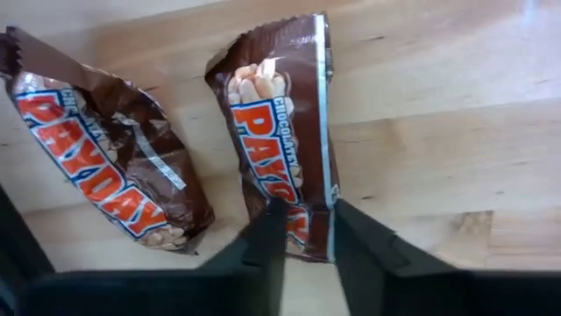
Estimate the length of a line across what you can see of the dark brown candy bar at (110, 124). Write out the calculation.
True size ≈ 3.5 cm
Edge pixels: (64, 171), (143, 92)
Size in pixels = √((143 - 64)² + (171 - 92)²) = 112 px
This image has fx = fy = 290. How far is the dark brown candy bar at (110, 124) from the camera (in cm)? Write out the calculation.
Depth = focal length × true size / size in pixels = 290 × 3.5 / 112 = 9.1 cm
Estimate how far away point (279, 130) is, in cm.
8.4
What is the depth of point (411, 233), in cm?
12.3
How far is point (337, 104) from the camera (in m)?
0.103
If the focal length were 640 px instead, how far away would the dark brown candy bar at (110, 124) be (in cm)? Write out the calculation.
Depth = focal length × true size / size in pixels = 640 × 3.5 / 112 = 20.0 cm
